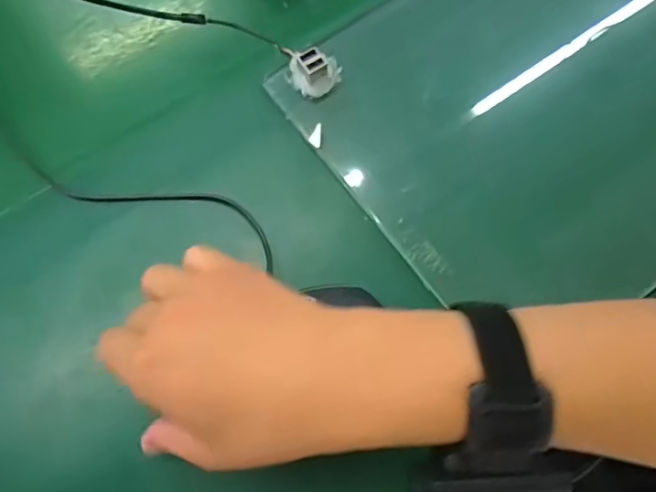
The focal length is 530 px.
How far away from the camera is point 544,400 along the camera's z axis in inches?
8.45

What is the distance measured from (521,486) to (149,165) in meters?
0.293

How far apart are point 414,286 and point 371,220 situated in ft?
0.176

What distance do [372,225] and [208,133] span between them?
0.134m

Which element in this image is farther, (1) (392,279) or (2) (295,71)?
(2) (295,71)

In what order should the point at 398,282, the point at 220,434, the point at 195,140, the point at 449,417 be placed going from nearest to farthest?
1. the point at 449,417
2. the point at 220,434
3. the point at 398,282
4. the point at 195,140

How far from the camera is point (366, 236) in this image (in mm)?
352

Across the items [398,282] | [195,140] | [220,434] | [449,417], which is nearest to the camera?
[449,417]

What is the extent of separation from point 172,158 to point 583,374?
0.283 metres

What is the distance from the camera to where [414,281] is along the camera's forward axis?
33.6cm

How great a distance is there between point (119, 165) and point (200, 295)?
15.3cm

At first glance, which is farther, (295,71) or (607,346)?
(295,71)

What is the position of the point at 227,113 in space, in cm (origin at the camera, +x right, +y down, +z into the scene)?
(-7.2, -9.5, 37.8)

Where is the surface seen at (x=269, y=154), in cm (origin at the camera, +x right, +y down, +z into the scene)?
(-4.1, -6.5, 37.4)

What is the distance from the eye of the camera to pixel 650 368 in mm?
249

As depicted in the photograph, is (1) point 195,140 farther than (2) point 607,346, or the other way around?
(1) point 195,140

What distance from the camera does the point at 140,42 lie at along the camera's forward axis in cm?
40.7

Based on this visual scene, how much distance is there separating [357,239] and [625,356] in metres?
0.168

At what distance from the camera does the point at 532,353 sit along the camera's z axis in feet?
0.840

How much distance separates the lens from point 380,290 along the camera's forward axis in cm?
33.6

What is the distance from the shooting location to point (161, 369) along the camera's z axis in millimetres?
238

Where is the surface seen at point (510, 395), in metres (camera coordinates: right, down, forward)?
(0.075, 0.061, 0.216)

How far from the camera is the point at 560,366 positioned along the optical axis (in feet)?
0.835
